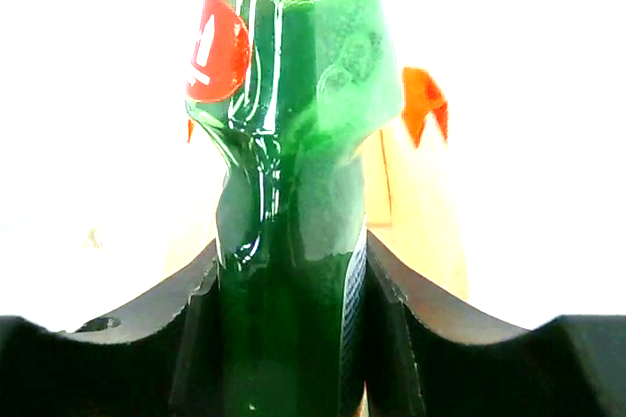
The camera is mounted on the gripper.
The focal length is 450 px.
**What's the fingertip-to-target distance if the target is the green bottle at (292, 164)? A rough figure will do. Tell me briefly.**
It's 7 centimetres.

